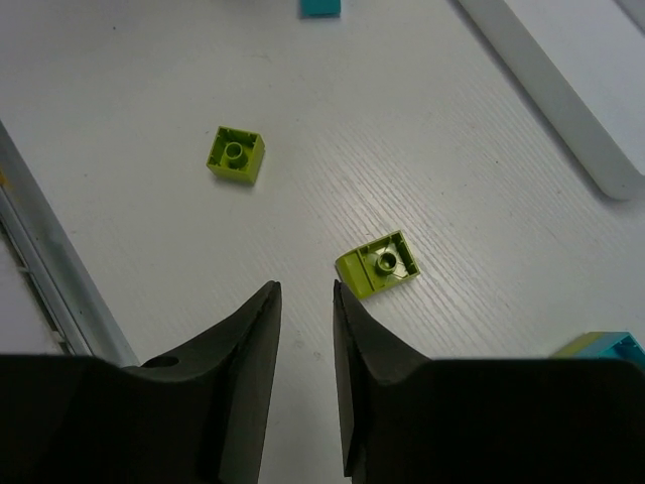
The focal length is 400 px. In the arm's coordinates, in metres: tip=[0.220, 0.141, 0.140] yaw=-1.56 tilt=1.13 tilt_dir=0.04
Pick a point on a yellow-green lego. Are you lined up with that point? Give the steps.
Yellow-green lego: pixel (236, 155)
Spot straight below the gripper: (325, 316)
Offset right in the image ≈ -0.066 m
Offset up in the image ≈ 0.117 m
Image right, in the arm's axes = (cos(yaw), sin(yaw)) = (cos(-1.56), sin(-1.56)) = (0.011, -1.000)
Image up, in the arm's axes = (-sin(yaw), cos(yaw)) = (1.000, 0.011)
Move = offset right × image right + offset up × image up = -0.066 × (0.011, -1.000) + 0.117 × (1.000, 0.011) = (0.116, 0.067) m
New position = tip + move = (0.220, 0.141) + (0.116, 0.067) = (0.336, 0.208) m
Distance to move = √(0.116² + 0.067²) = 0.134 m
Lined up (within 0.02 m)? 0.134 ≥ 0.02, so no
